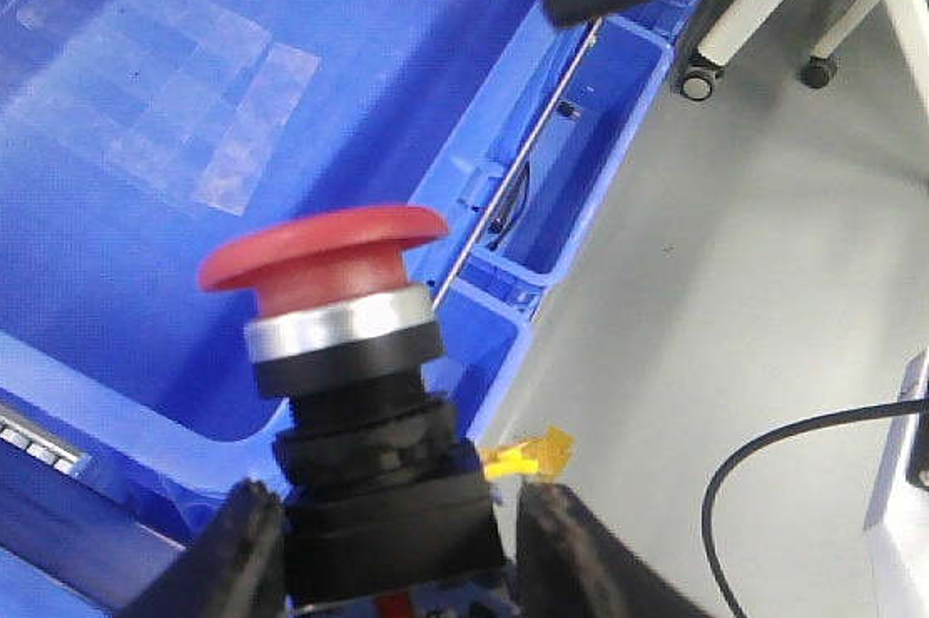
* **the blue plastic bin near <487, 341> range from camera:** 100.1 cm.
